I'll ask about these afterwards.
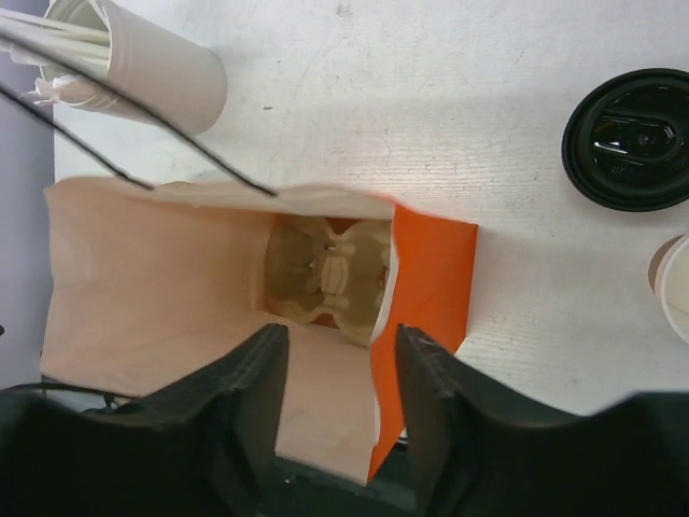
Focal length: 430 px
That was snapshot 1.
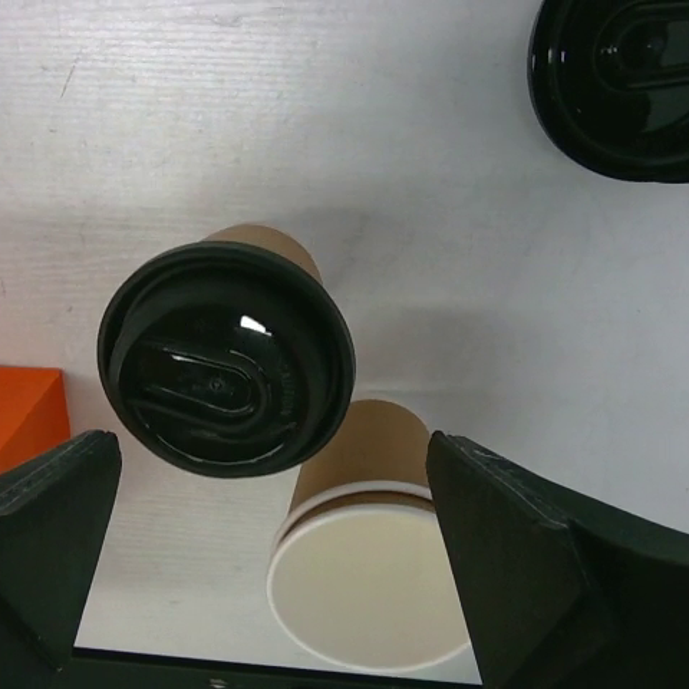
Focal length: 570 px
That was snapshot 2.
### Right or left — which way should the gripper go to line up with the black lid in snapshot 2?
left

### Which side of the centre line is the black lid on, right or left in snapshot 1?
right

